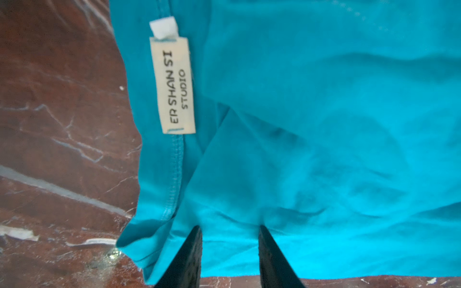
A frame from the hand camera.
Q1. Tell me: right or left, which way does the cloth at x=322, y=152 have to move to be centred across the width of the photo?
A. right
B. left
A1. B

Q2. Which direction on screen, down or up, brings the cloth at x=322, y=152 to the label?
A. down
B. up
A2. B

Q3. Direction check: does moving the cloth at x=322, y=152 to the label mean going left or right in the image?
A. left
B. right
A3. A

